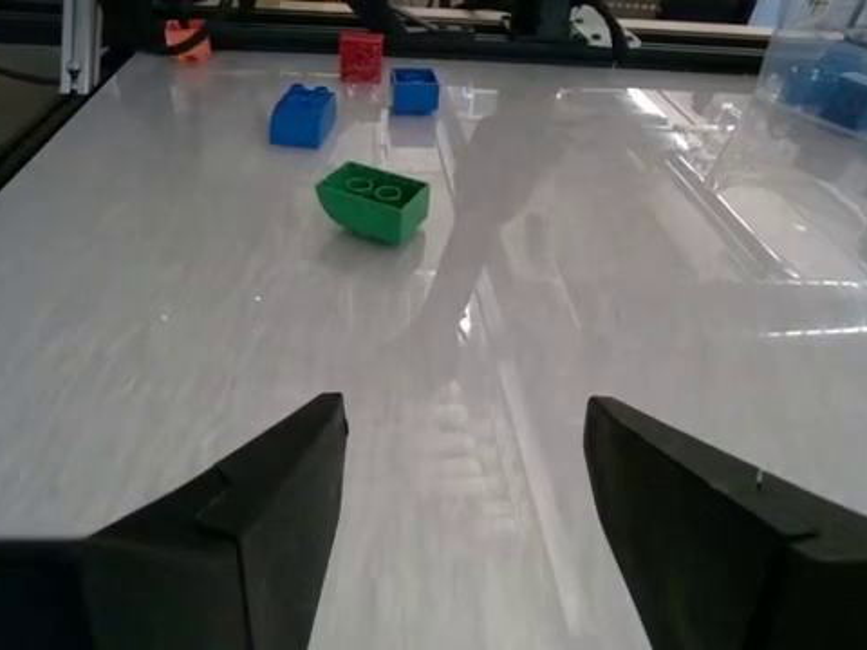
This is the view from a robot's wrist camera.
Operator: To focus on the red block at pixel (358, 53) instead of the green block at pixel (372, 199), should a photographer set the lens farther or nearer?
Robot: farther
Operator: In standard image coordinates, where y grows downward, which of the red block at pixel (358, 53) or the green block at pixel (372, 199) has the smaller y value?
Robot: the red block
Operator: Judging by the camera image, is 'the gripper is not to the left of the red block at pixel (358, 53)' false or true?
Robot: true
